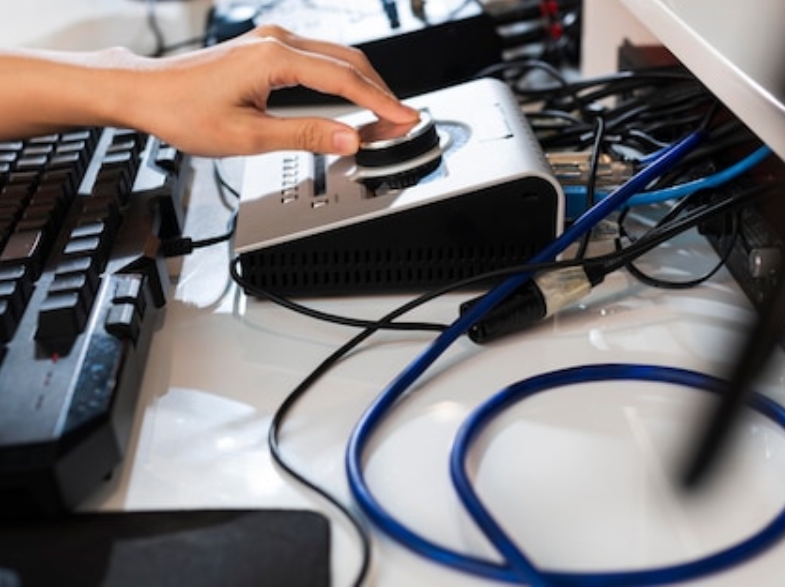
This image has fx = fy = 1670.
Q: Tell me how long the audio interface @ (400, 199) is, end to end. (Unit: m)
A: 0.167 meters
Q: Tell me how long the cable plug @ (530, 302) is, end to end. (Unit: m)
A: 0.067 meters
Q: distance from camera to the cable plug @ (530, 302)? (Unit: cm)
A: 82.8 centimeters
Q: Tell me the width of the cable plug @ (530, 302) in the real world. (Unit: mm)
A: 19 millimeters
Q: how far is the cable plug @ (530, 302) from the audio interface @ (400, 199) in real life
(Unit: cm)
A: 8.6 centimeters
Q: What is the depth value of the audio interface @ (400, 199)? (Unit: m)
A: 0.855 meters
